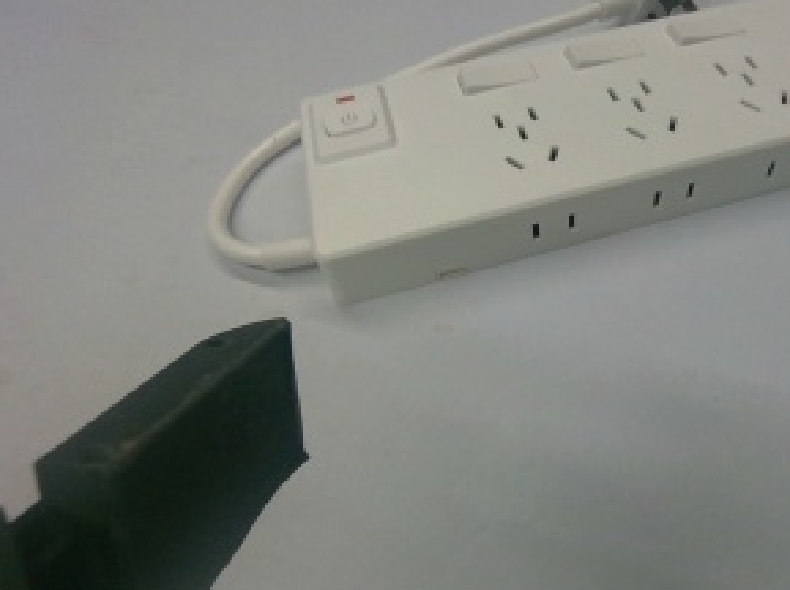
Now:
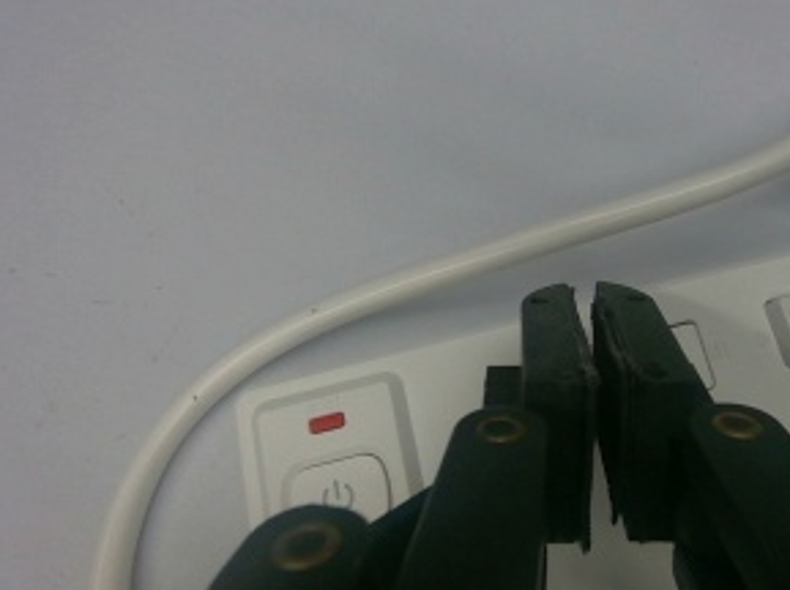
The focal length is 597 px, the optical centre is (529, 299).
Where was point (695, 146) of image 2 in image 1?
[548, 42]
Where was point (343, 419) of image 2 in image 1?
[354, 97]
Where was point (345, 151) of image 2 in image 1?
[361, 58]
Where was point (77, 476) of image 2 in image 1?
[202, 184]
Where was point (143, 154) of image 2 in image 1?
[252, 67]
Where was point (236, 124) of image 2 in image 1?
[303, 53]
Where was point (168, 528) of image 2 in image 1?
[251, 198]
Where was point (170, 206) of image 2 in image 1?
[265, 84]
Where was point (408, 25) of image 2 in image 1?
[397, 14]
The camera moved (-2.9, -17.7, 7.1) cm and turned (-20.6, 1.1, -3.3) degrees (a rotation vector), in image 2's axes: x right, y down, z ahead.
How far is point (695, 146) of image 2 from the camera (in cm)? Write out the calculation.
Match in image 1: (548, 42)
Lens distortion: small
With the camera's turn undone = (548, 42) rotated by (20.6, -1.1, 3.3) degrees = (566, -273)
Shift in y = -273 - 146 = -419 px
Pixels from centre = -273 - 299 = -572 px
Depth = (focal length * move down - pixels from centre * move ahead) / shift = (597 * (-17.7) - (-572) * 7.1) / (-419) = (-10566.9 - (-4061.2)) / (-419) = -6505.7 / (-419) = 15.5 cm
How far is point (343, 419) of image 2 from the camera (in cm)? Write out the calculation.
Match in image 1: (354, 97)
Lens distortion: small
With the camera's turn undone = (354, 97) rotated by (20.6, -1.1, 3.3) degrees = (322, -206)
Shift in y = -206 - 419 = -625 px
Pixels from centre = -206 - 299 = -505 px
Depth = (focal length * move down - pixels from centre * move ahead) / shift = (597 * (-17.7) - (-505) * 7.1) / (-625) = (-10566.9 - (-3585.5)) / (-625) = -6981.4 / (-625) = 11.2 cm
